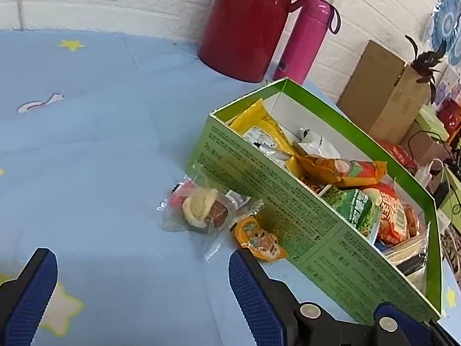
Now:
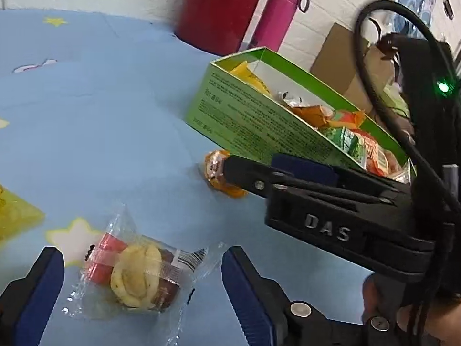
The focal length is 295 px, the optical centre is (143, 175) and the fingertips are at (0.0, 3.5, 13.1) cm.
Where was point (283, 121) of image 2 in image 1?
[285, 186]
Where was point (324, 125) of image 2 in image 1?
[336, 184]
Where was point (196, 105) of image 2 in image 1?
[196, 157]
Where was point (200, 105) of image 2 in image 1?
[200, 159]
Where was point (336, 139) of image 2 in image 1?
[345, 206]
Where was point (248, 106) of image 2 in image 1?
[248, 165]
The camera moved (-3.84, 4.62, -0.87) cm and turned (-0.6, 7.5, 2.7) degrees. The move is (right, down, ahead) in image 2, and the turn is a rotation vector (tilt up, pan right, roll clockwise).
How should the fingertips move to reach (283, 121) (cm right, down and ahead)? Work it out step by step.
Same point in image 1: (285, 186)
Lens distortion: too large to triangulate
Depth ≈ 22.5 cm
Right of the camera ≈ 11.8 cm
Down from the camera ≈ -4.5 cm
Offset = (right, down, depth) - fingertips = (11.8, -4.5, 22.5) - (0.0, 3.5, 13.1) = (11.8, -8.0, 9.4) cm
Is that point where the fingertips would close? no
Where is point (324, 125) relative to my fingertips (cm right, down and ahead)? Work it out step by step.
Same point in image 1: (336, 184)
Lens distortion: too large to triangulate
Depth ≈ 25.3 cm
Right of the camera ≈ 18.2 cm
Down from the camera ≈ -5.0 cm
Offset = (right, down, depth) - fingertips = (18.2, -5.0, 25.3) - (0.0, 3.5, 13.1) = (18.2, -8.5, 12.2) cm
Is that point where the fingertips would close? no
